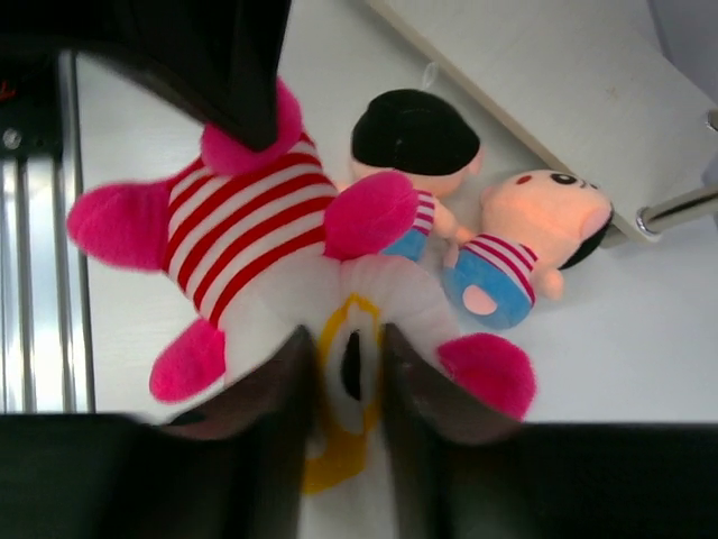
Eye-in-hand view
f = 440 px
left or right the pink-limbed stuffed toy at [245, 212]:
Left.
the pink-limbed stuffed toy at [245, 212] camera range:
172 millimetres.
